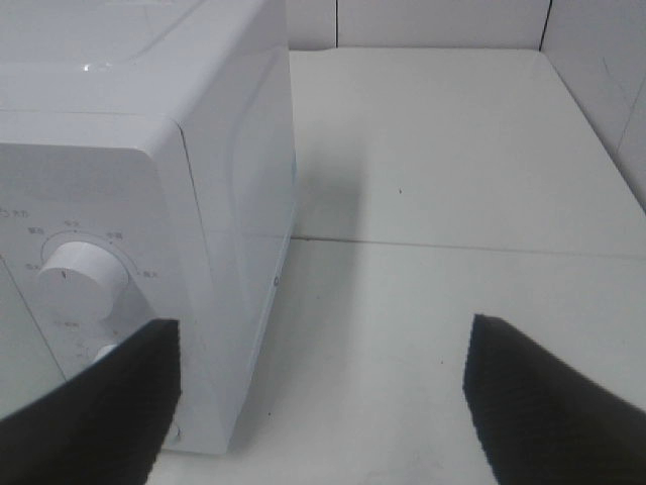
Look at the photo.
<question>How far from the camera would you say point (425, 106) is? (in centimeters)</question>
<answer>80</answer>
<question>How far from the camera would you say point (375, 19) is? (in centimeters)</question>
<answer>96</answer>
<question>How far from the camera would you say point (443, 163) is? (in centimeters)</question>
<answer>67</answer>
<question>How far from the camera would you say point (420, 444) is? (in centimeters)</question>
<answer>37</answer>
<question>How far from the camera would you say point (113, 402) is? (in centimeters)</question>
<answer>8</answer>
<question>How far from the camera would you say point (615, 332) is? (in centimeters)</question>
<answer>44</answer>
